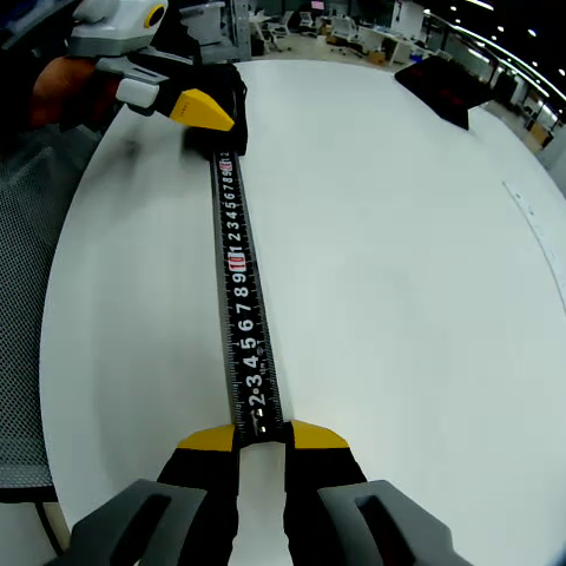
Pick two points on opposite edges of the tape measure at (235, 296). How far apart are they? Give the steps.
True span: about 2.3 cm
Edge pixels: (220, 299), (261, 293)
Span in pixels = sqrt((261 - 220)^2 + (299 - 293)^2) = 41 px
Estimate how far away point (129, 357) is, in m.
0.139
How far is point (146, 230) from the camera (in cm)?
17.1
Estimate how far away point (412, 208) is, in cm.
16.9
